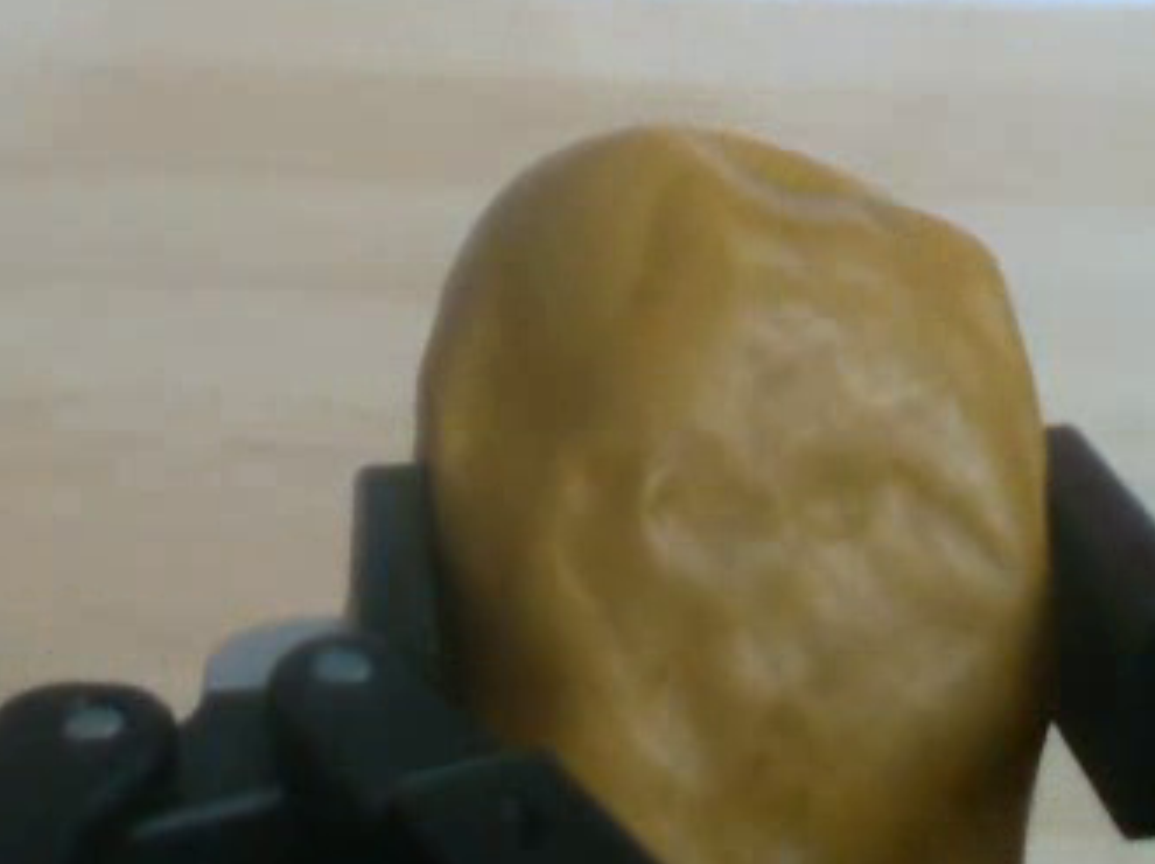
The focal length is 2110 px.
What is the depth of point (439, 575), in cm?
16.4
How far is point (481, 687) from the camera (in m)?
0.16
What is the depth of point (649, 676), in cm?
14.6
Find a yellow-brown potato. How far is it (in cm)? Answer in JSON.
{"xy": [733, 508], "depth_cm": 15.1}
